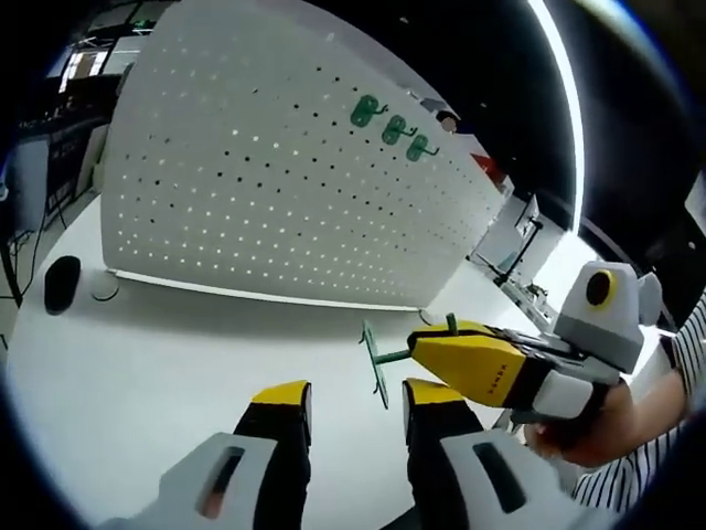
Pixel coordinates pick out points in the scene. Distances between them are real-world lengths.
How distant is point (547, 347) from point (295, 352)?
0.984ft

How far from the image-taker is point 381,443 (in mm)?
246

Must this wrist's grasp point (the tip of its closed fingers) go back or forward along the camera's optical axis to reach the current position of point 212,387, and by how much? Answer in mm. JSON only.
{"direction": "forward", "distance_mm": 79}

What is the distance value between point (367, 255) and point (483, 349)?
32.8 centimetres

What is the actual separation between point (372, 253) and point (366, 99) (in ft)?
0.81

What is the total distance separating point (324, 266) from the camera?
377 mm

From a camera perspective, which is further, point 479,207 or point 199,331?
point 479,207

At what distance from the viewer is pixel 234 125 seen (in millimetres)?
191

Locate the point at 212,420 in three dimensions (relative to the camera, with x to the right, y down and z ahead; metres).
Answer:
(-0.147, 0.152, 0.172)

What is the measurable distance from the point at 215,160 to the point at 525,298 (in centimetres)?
363.6

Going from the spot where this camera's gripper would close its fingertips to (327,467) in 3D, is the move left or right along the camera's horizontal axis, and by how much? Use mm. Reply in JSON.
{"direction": "left", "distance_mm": 28}

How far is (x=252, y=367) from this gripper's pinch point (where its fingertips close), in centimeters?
19.4

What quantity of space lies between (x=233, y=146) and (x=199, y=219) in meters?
0.10

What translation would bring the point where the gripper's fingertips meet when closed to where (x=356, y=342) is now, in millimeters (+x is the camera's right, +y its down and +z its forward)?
(6, 72, 271)

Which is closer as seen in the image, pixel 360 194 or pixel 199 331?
pixel 199 331

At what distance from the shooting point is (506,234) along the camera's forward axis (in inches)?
169.31

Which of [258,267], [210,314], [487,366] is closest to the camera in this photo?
[487,366]

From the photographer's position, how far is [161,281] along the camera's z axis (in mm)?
257

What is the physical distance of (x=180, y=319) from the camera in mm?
242

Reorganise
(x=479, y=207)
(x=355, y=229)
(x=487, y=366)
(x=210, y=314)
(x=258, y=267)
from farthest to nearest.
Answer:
(x=479, y=207) > (x=355, y=229) > (x=258, y=267) > (x=210, y=314) > (x=487, y=366)

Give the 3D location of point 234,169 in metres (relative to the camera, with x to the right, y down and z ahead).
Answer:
(-0.138, -0.118, 0.224)

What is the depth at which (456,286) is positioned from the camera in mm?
1012

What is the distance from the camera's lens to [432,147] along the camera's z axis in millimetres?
310

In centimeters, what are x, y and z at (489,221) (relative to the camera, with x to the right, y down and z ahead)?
(32.7, -12.4, 49.4)

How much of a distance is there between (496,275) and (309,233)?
2.12 meters

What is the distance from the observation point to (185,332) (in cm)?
23.4

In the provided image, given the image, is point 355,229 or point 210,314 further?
point 355,229
